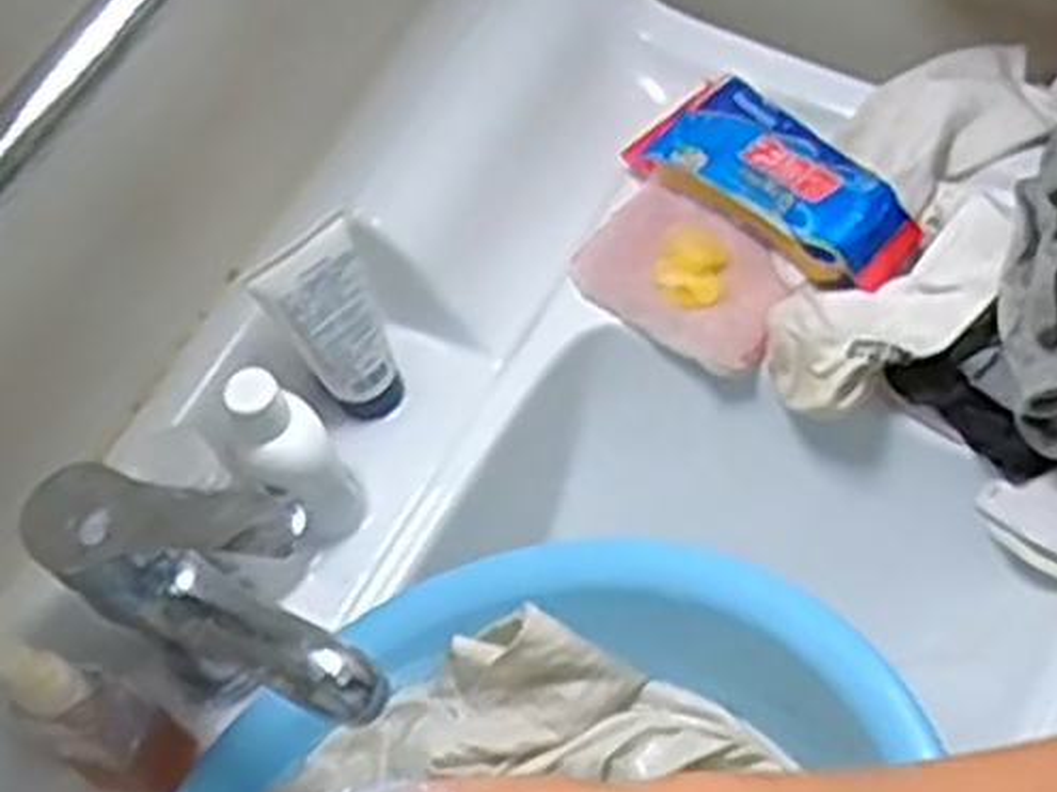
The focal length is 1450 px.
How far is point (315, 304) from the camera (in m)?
0.652
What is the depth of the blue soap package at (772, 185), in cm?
72.7
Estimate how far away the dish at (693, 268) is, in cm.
74.5
